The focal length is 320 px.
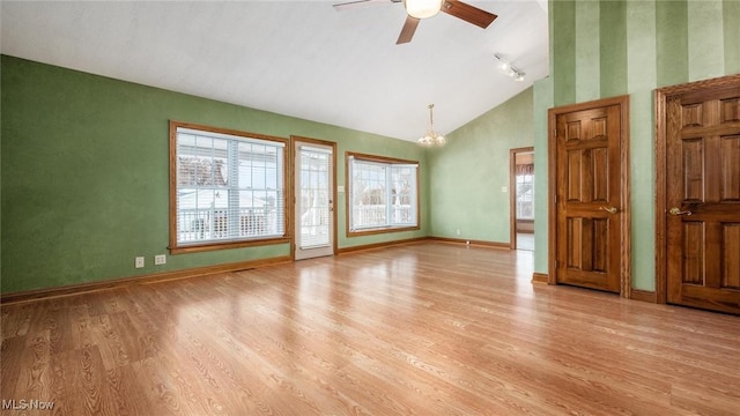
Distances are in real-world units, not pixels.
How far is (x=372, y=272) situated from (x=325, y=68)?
9.85ft

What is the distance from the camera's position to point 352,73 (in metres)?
4.82

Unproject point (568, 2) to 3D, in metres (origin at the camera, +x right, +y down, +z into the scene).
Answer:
(2.30, -2.38, 3.72)

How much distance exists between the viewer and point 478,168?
7.25 metres

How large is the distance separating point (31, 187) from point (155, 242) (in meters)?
1.30

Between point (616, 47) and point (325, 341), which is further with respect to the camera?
point (616, 47)

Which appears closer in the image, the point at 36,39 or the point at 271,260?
the point at 36,39

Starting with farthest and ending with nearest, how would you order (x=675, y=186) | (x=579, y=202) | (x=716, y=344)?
1. (x=579, y=202)
2. (x=675, y=186)
3. (x=716, y=344)

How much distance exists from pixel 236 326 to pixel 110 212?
258 cm

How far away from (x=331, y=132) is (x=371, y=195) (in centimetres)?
182

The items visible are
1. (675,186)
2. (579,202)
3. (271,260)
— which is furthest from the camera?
(271,260)

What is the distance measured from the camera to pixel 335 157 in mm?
6270

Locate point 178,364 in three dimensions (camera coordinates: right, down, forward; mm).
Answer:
(-1202, 984, 2018)

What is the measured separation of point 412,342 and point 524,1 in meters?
4.44

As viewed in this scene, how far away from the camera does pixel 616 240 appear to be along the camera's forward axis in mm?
3441

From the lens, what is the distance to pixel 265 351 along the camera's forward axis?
218 cm

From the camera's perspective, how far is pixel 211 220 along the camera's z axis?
4.77 m

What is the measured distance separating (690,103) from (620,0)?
130 centimetres

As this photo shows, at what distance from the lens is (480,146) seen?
7.19 metres

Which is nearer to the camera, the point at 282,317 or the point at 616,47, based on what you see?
the point at 282,317

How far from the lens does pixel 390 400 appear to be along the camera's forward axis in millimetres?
1638

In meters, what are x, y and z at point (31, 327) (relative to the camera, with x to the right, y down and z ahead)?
(-2.79, 0.99, 2.65)

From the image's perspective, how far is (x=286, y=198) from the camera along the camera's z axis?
552 centimetres
